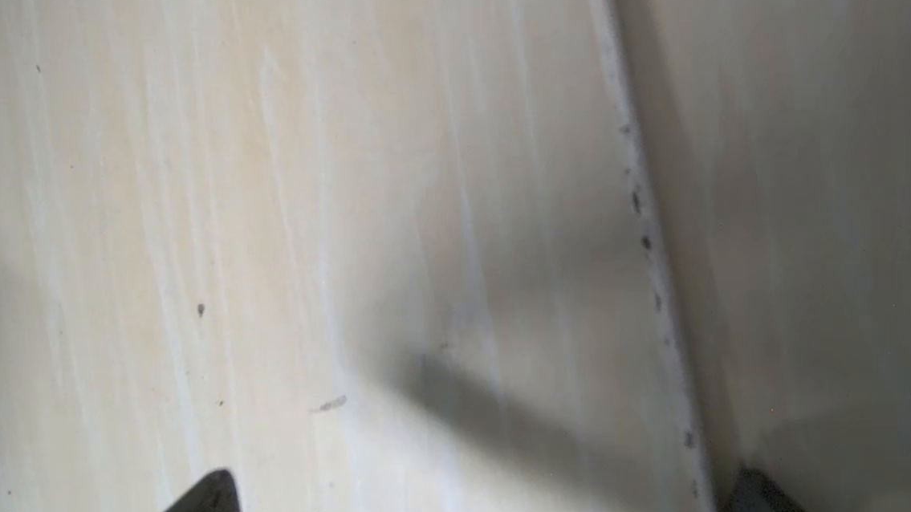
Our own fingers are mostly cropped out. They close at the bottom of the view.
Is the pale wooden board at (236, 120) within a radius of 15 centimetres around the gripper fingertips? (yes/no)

Yes.

